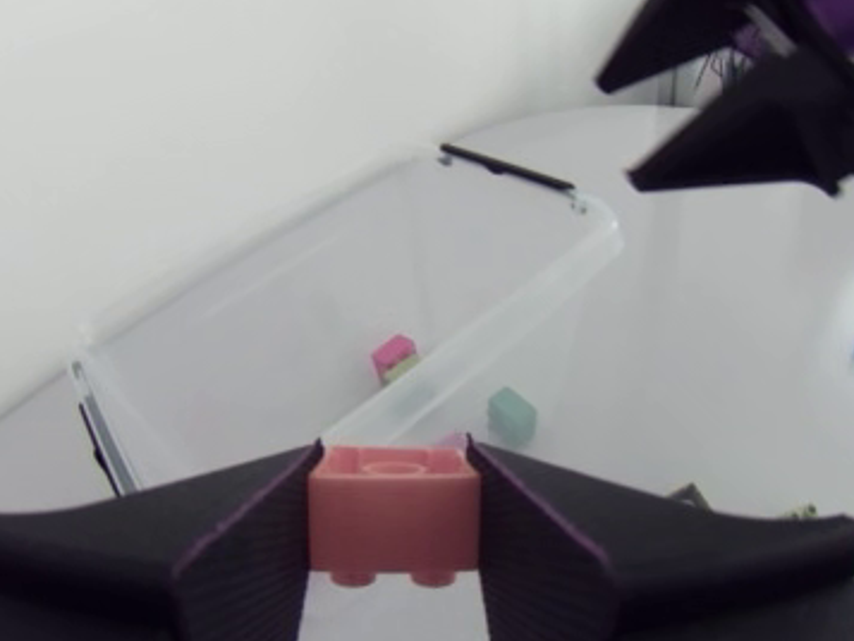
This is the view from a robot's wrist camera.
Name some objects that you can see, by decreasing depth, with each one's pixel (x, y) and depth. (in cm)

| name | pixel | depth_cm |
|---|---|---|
| pink toy block | [400, 348] | 43.4 |
| clear plastic container | [398, 283] | 43.2 |
| pink toy block | [371, 510] | 9.1 |

